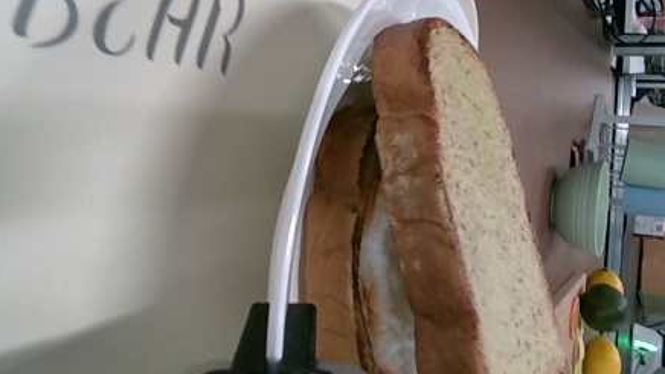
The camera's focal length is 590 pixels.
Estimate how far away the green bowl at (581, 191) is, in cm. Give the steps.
True span ≈ 10.2 cm
Edges: (576, 246), (582, 164)
Span in pixels = √((582 - 576)² + (246 - 164)²) = 82 px
Depth = focal length × true span / span in pixels = 590 × 10.2 / 82 = 73.4 cm
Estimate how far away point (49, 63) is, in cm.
14.4
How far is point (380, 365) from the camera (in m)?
0.169
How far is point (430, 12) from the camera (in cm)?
22.7
